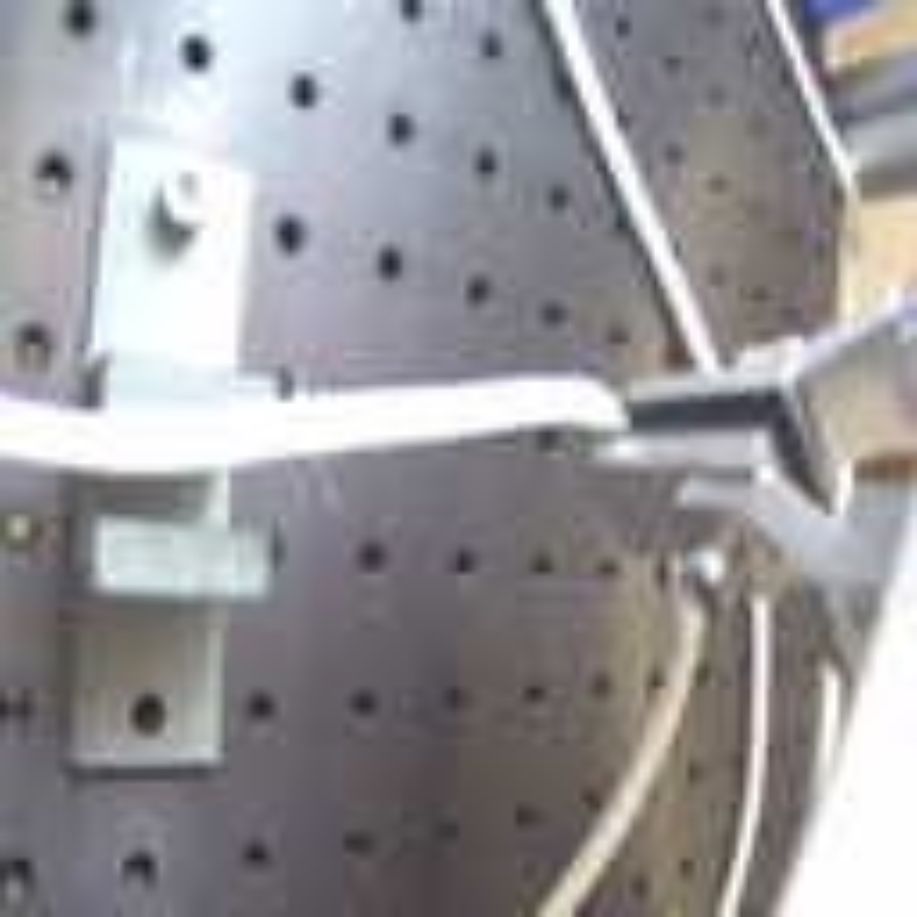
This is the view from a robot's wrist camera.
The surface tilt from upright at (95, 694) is 88°.
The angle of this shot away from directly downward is 36°.
